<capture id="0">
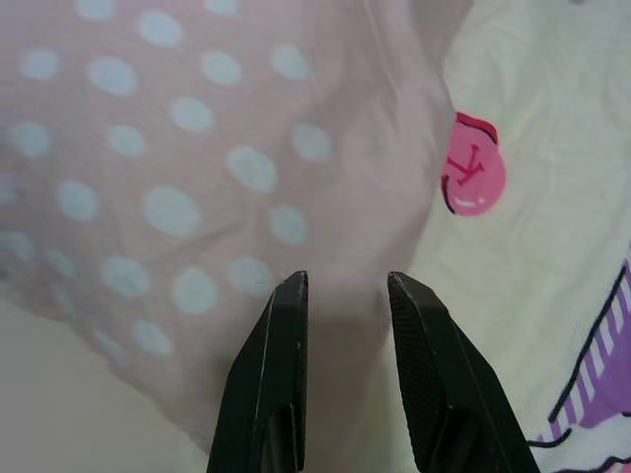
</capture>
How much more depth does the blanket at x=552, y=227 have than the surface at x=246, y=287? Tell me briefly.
Roughly 0.082 m farther from the camera.

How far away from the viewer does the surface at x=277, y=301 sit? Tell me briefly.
Looks like 0.092 m.

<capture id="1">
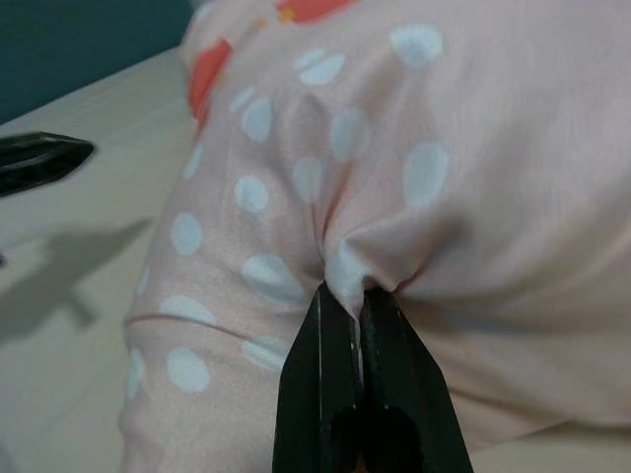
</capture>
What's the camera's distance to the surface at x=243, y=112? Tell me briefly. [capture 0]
Roughly 0.137 m.

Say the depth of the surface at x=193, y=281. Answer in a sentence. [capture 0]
That's 0.132 m.

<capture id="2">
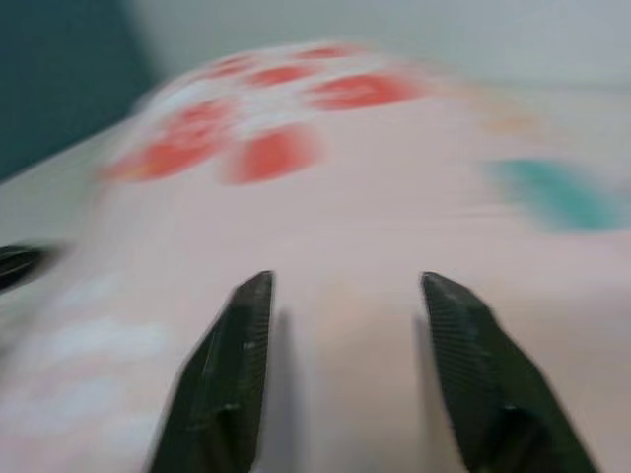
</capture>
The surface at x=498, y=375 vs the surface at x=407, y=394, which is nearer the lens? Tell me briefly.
The surface at x=498, y=375, I think.

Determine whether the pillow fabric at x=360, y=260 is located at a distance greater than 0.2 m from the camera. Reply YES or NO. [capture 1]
NO

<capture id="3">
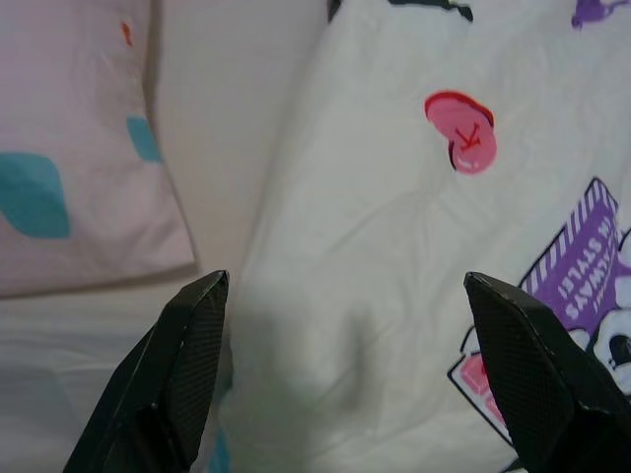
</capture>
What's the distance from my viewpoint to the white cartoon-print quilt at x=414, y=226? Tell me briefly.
Depth: 0.275 m.

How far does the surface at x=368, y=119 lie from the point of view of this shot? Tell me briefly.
Roughly 0.306 m.

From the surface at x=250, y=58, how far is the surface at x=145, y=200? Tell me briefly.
Around 0.207 m.

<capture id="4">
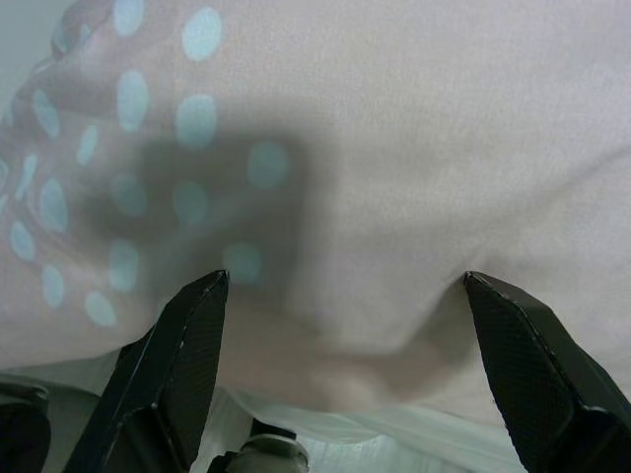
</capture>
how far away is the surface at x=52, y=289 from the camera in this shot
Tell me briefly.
Close to 0.136 m.

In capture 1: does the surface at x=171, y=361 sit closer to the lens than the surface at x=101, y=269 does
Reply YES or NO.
YES

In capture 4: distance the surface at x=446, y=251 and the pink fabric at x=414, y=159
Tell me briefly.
0.025 m or so.

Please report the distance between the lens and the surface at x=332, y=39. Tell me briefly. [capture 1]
Maybe 0.103 m.

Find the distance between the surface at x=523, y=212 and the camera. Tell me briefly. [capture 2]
Approximately 0.153 m.

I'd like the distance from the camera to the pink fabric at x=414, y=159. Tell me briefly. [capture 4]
Maybe 0.093 m.

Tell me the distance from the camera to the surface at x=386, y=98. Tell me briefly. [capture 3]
Around 0.318 m.

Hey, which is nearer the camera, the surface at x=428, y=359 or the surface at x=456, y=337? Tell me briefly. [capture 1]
the surface at x=428, y=359

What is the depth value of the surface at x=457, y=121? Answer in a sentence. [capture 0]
It's about 0.257 m away.

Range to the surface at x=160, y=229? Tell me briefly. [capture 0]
Somewhere near 0.132 m.

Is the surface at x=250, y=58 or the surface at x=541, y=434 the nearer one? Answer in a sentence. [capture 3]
That's the surface at x=541, y=434.

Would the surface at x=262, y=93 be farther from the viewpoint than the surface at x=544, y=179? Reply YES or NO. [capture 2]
YES

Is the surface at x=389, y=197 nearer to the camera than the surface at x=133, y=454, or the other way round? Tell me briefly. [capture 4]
The surface at x=133, y=454, by the look of it.

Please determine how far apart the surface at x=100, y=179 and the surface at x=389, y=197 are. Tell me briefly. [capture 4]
Straight line: 0.085 m.

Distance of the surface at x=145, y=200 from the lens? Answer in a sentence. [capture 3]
Its depth is about 0.229 m.

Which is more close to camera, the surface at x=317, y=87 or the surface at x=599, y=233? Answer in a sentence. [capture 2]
It looks like the surface at x=599, y=233 is nearer.

